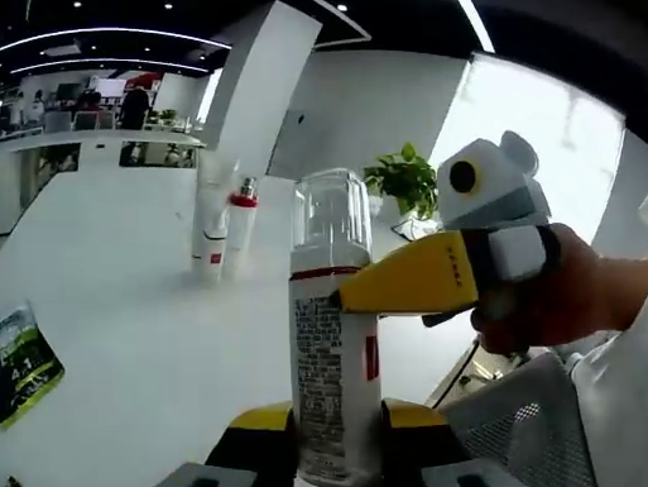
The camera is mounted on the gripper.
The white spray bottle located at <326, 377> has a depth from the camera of 8.3 cm.
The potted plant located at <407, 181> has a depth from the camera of 109.3 cm.
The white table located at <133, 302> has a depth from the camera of 27.5 cm.
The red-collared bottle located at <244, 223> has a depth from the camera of 37.4 cm.
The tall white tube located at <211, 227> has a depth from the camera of 33.1 cm.
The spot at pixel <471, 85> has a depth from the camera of 210.1 cm.
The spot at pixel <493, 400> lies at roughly 18.3 cm from the camera.
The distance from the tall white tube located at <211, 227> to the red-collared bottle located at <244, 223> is 5.5 cm.
